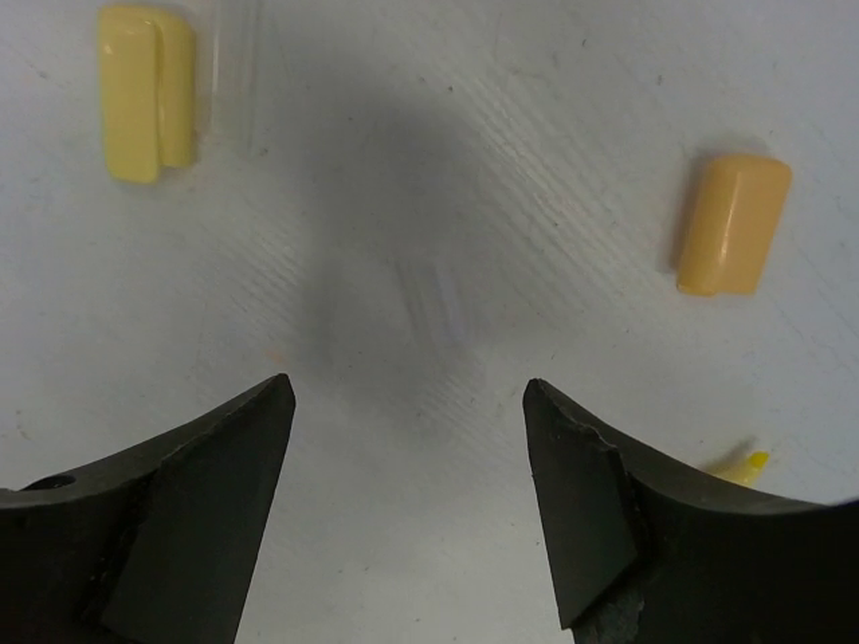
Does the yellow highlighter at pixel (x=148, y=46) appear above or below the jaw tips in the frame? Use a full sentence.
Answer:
The yellow highlighter at pixel (x=148, y=46) appears above the jaw tips in the frame.
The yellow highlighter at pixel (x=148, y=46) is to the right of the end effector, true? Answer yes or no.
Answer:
no
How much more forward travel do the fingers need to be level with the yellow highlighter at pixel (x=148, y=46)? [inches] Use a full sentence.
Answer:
The along-axis distance from the fingertips to the yellow highlighter at pixel (x=148, y=46) works out to 2.3 inches.
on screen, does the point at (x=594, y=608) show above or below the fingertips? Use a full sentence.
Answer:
In the picture, the point at (x=594, y=608) is below the fingertips.
